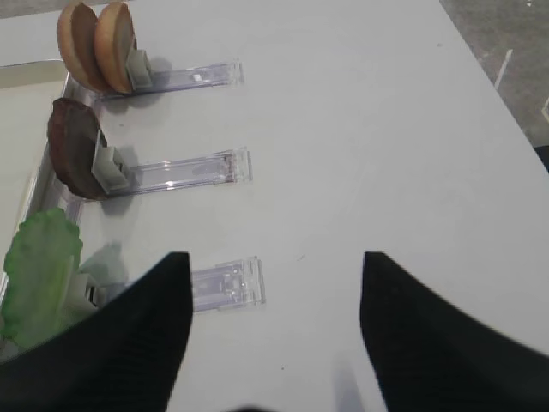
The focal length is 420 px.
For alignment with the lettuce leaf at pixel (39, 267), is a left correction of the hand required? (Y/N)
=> Y
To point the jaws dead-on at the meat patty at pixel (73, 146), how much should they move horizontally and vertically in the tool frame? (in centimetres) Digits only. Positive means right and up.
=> (-16.7, -2.5)
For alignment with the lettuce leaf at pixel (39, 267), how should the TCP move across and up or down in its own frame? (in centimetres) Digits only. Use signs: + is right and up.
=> (-15.6, -8.0)
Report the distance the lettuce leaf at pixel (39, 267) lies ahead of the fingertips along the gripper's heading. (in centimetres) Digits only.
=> 13.7
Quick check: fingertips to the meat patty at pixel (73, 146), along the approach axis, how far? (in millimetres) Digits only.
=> 235
